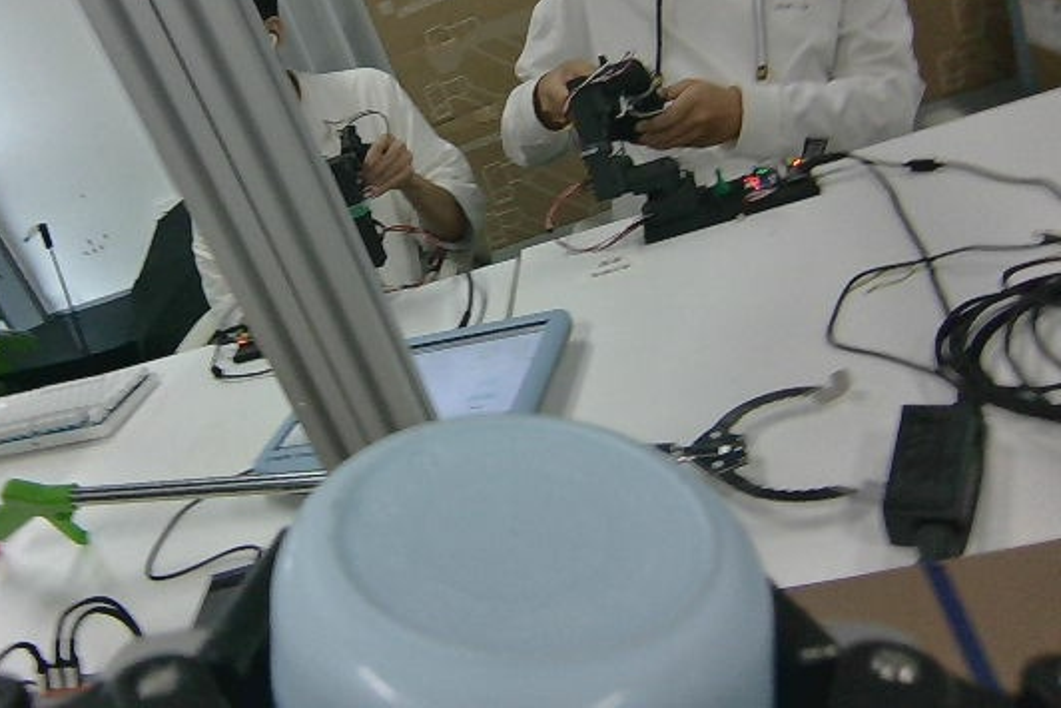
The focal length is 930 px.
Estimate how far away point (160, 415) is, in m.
1.173
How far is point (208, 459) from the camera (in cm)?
102.1
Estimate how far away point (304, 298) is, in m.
0.431
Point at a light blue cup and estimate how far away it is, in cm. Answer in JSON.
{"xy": [487, 559], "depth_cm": 11.7}
